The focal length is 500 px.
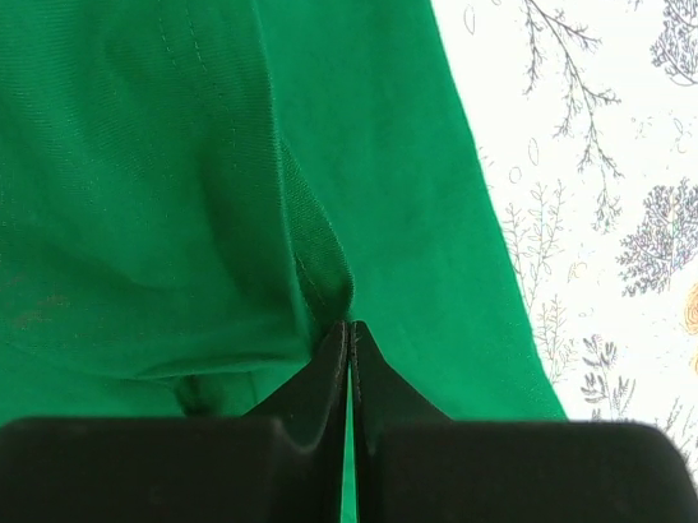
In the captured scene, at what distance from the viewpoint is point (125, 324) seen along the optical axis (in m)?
0.14

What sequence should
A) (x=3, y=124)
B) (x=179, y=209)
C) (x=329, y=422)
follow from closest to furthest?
(x=329, y=422), (x=3, y=124), (x=179, y=209)

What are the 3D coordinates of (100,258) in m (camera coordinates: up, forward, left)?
(0.001, 0.132, 0.065)

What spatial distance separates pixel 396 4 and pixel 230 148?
0.07 metres

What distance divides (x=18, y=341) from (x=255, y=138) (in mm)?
83

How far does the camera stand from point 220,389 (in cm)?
15.9

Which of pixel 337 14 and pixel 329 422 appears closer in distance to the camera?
pixel 329 422

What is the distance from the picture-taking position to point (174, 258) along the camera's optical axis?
0.14 meters

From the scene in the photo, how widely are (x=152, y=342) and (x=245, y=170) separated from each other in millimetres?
55

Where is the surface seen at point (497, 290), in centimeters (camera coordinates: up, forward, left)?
(-1.1, 19.4, -5.8)

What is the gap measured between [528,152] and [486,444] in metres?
0.18

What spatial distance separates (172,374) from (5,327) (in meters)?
0.04

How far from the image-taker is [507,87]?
0.18 m

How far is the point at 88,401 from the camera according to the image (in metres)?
0.14

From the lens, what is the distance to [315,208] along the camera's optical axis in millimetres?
152

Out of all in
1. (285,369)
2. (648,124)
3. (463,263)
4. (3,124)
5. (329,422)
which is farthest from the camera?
(648,124)

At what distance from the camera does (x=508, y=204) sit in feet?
0.64

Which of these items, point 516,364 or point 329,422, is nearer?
point 329,422

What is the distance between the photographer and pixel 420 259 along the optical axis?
17.8cm

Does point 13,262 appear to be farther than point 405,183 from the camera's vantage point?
No

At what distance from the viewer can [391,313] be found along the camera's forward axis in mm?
184

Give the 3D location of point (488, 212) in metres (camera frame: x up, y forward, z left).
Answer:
(0.018, 0.183, -0.051)
